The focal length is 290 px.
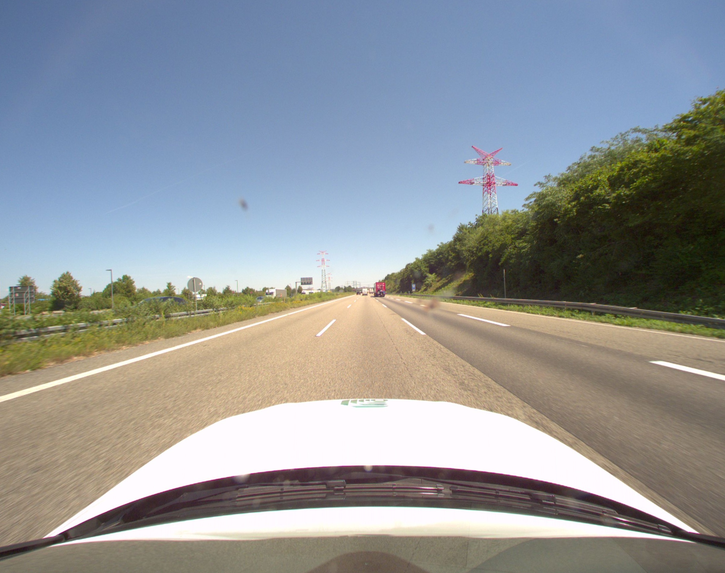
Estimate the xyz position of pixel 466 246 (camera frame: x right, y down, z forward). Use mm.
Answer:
(14627, -5492, 41019)

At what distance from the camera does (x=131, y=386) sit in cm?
473

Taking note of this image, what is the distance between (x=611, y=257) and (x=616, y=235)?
1.31 meters

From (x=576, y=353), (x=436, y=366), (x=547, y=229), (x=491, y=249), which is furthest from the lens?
(x=491, y=249)

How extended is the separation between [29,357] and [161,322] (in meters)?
4.95

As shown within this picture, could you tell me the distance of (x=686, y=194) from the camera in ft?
45.8

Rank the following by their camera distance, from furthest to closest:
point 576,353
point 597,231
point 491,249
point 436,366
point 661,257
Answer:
point 491,249, point 597,231, point 661,257, point 576,353, point 436,366

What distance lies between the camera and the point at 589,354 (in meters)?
6.46

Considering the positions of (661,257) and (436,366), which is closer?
(436,366)

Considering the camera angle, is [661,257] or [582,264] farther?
[582,264]

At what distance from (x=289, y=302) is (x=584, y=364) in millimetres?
26697

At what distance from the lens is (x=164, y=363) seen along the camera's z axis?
638 cm

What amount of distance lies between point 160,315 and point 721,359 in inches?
638

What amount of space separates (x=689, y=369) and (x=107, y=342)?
519 inches

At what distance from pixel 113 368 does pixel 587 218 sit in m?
24.8

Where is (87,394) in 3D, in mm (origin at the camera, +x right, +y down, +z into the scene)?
(-4271, 1657, 4457)

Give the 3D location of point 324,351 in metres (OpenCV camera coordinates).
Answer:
(-0.96, 1.63, 7.26)

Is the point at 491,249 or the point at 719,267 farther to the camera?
the point at 491,249

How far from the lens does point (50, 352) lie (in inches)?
255

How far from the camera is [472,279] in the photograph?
4210cm

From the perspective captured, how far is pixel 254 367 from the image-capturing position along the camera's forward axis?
586 cm

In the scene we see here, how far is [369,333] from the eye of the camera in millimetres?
10483

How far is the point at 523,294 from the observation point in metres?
24.1
